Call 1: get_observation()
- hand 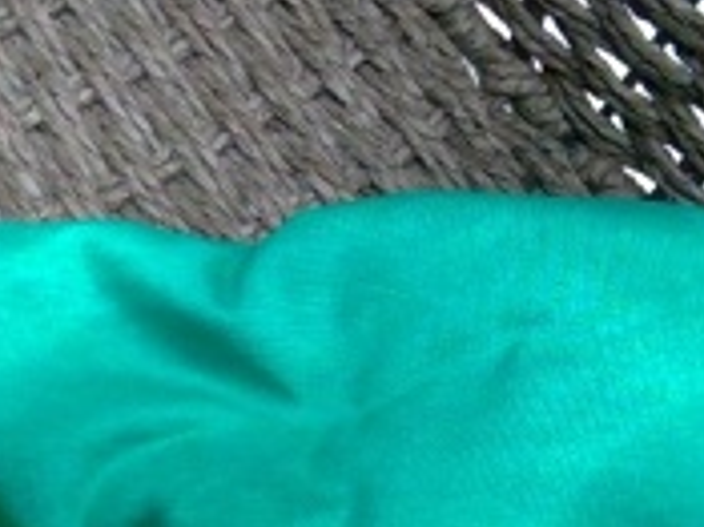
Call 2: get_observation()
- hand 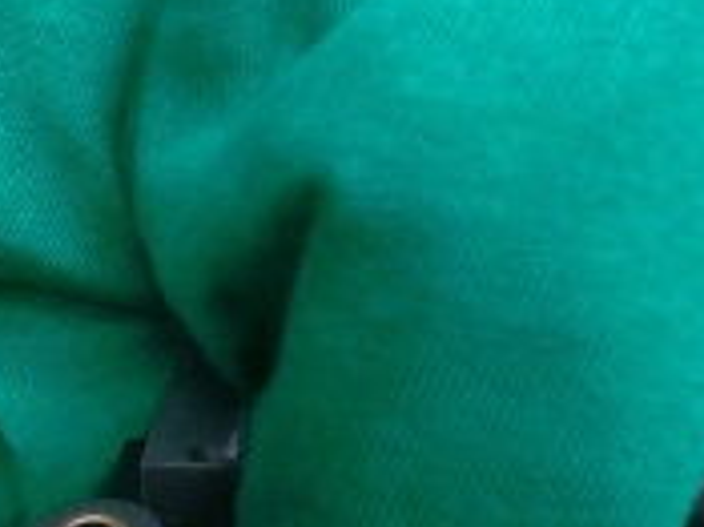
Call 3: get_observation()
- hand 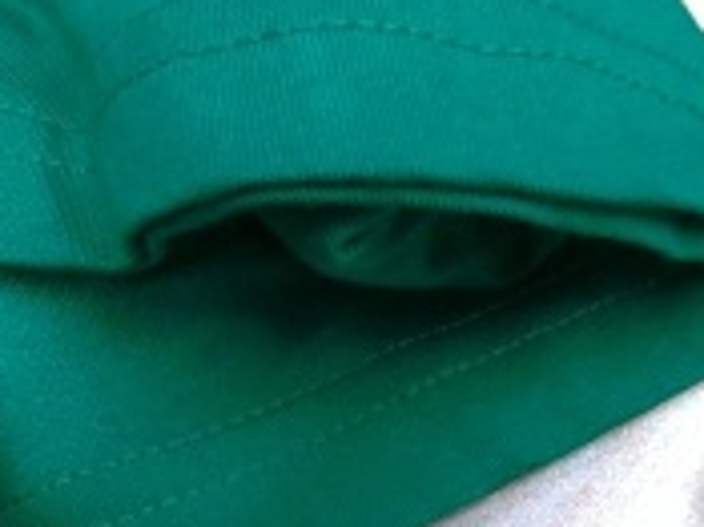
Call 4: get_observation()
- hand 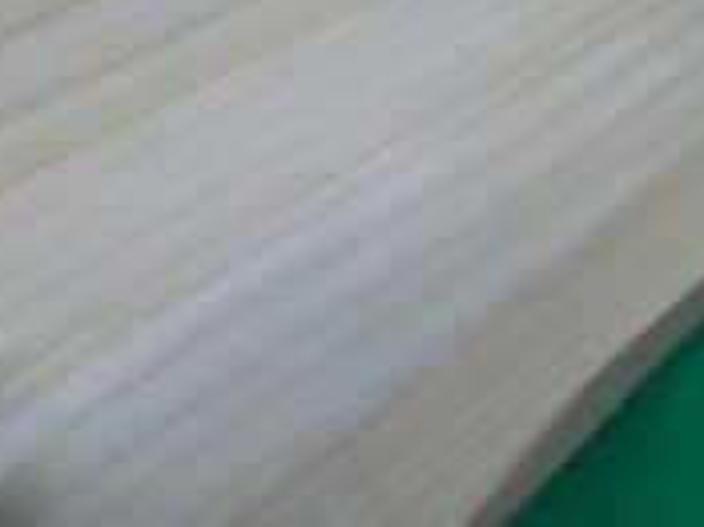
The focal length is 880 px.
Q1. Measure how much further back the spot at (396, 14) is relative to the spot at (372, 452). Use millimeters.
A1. Around 40 mm

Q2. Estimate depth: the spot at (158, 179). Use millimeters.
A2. Around 121 mm

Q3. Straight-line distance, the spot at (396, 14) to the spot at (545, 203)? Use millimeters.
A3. Around 41 mm

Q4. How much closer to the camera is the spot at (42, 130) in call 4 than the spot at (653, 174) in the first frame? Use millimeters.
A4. 61 mm

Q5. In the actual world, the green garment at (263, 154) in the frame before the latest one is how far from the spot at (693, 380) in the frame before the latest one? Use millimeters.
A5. Around 62 mm

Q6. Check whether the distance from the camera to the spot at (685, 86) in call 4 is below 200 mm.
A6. Yep

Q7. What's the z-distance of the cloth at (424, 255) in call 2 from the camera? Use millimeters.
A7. Around 63 mm

